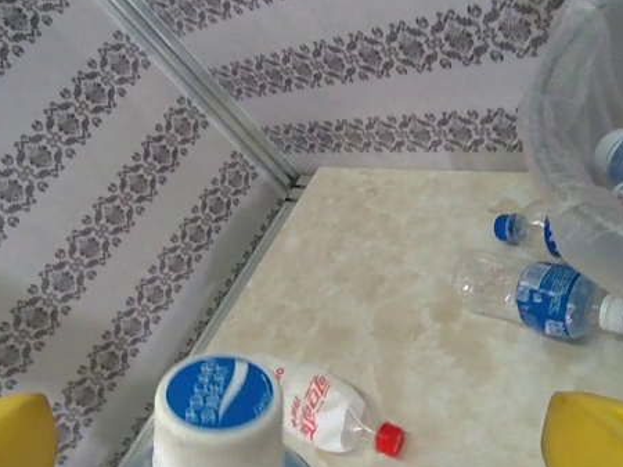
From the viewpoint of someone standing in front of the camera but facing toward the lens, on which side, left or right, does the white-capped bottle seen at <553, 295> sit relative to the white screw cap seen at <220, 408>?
Left.
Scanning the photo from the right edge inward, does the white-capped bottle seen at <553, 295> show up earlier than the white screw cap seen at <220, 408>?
Yes.
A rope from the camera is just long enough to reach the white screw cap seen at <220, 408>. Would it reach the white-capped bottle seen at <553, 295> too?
No.
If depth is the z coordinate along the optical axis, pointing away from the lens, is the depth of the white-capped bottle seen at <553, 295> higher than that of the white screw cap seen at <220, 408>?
Yes.
